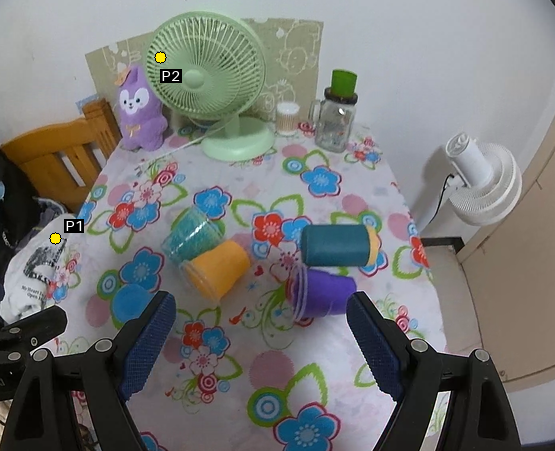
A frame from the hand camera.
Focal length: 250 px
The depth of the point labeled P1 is 502 millimeters.
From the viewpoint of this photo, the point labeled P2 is 294 millimeters away.
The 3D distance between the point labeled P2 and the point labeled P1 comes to 599 millimeters.
